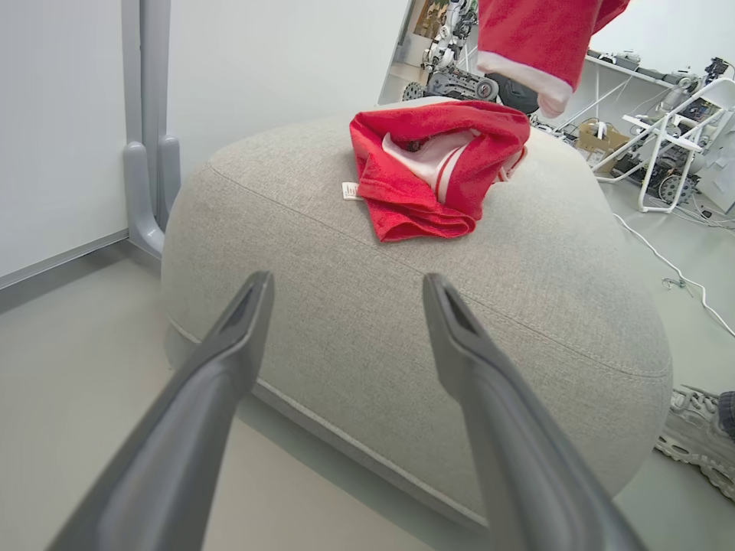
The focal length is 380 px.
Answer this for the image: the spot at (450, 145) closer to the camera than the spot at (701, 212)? yes
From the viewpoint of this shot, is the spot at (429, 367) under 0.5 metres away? yes
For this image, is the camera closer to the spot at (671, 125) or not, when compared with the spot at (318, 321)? no
